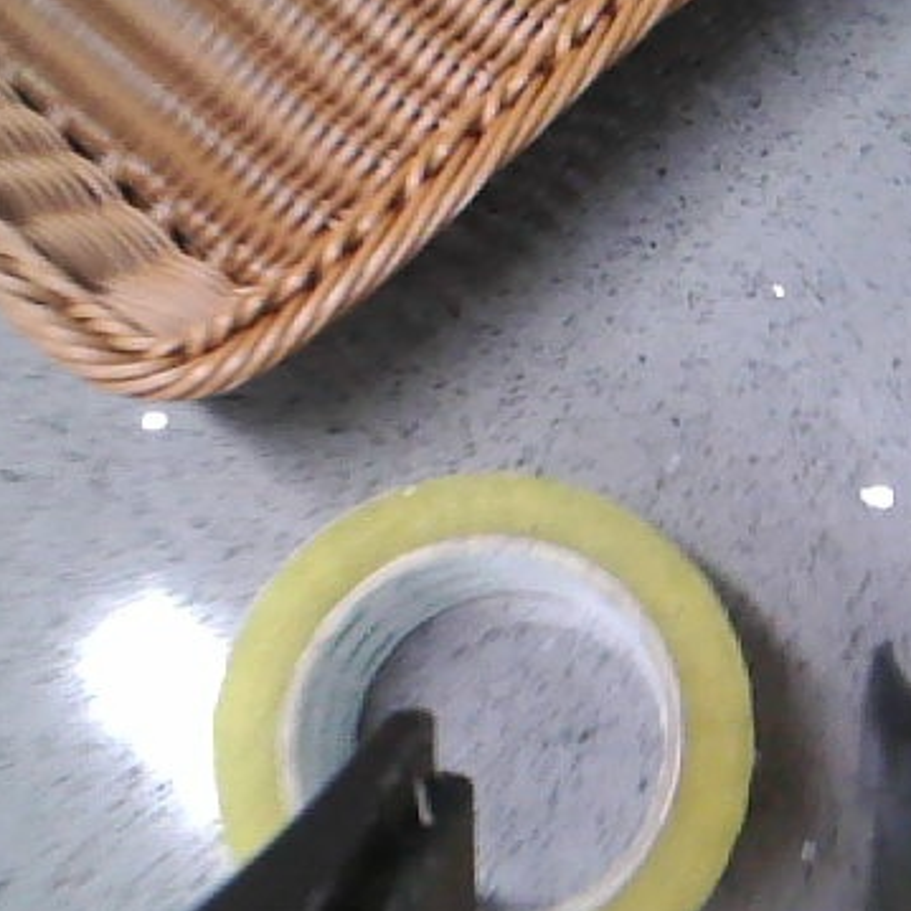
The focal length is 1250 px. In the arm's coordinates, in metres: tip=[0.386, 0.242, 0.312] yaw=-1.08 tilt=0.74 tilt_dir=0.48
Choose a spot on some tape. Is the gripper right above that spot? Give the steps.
Tape: at (440, 544)
Where the gripper would land: (654, 875)
Gap right in the picture ≈ -0.044 m
Gap up in the picture ≈ 0.067 m
Picture right, in the arm's axes = (cos(yaw), sin(yaw)) = (cos(-1.08), sin(-1.08)) = (0.471, -0.882)
Picture up, in the arm's axes = (-sin(yaw), cos(yaw)) = (0.882, 0.471)
Move = gap right × picture right + gap up × picture up = -0.044 × (0.471, -0.882) + 0.067 × (0.882, 0.471) = (0.038, 0.070) m
New position = tip + move = (0.386, 0.242) + (0.038, 0.070) = (0.424, 0.312) m
Distance to move = √(0.038² + 0.070²) = 0.080 m
Lined up (within 0.02 m)? 0.080 ≥ 0.02, so no
